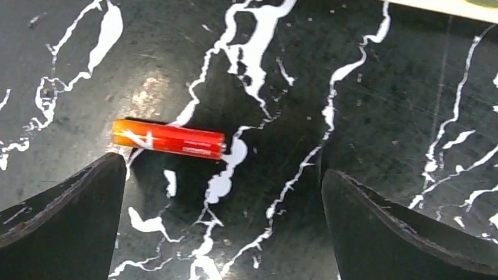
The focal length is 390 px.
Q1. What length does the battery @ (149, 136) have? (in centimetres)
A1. 4.4

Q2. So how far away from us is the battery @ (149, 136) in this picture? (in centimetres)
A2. 14.8

